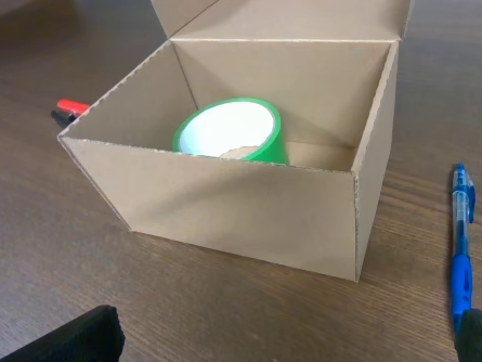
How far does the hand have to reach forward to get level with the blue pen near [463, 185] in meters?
About 0.171 meters
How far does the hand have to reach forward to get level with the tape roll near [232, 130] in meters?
About 0.247 meters
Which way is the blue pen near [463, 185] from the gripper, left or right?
Right
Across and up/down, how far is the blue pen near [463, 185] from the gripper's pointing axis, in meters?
Right by 0.129 meters / down by 0.033 meters
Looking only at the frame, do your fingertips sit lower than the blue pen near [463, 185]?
Yes
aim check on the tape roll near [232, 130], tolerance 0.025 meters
No
